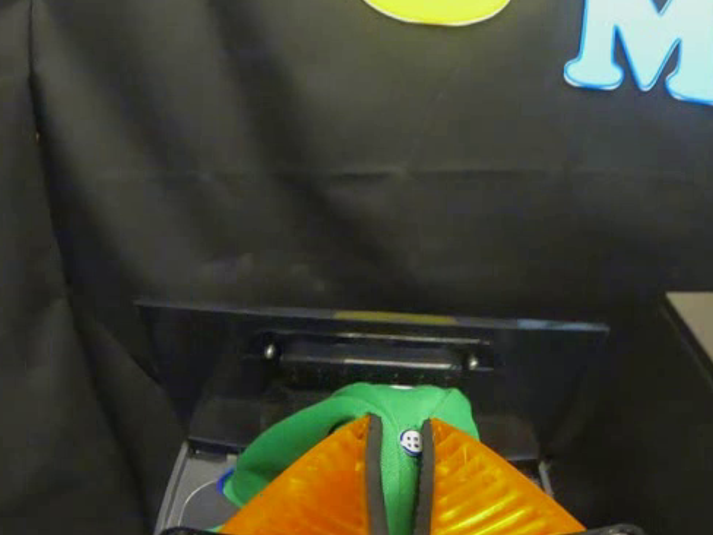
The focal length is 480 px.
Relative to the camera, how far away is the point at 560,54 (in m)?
0.685

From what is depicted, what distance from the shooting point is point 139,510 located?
0.794m

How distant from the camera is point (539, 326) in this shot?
0.342 meters

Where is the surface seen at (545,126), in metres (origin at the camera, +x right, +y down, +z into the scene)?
(0.325, -0.277, 0.748)

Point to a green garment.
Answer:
(357, 411)

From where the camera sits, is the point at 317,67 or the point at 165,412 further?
the point at 165,412

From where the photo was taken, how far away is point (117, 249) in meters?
0.706

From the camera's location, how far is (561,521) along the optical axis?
0.265 feet

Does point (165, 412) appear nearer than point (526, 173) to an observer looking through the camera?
No

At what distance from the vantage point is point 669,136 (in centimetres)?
74.3

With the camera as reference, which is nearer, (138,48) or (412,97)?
(138,48)

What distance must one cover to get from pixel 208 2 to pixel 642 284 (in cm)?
103.5

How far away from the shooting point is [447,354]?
1.140ft

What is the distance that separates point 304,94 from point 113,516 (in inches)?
37.57

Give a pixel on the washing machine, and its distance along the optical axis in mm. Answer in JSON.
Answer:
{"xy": [225, 363], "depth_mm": 369}

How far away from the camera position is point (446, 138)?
748 millimetres

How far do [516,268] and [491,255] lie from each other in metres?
0.065

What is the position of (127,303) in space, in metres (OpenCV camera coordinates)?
(-0.397, 0.079, 0.763)

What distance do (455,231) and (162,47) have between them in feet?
1.956
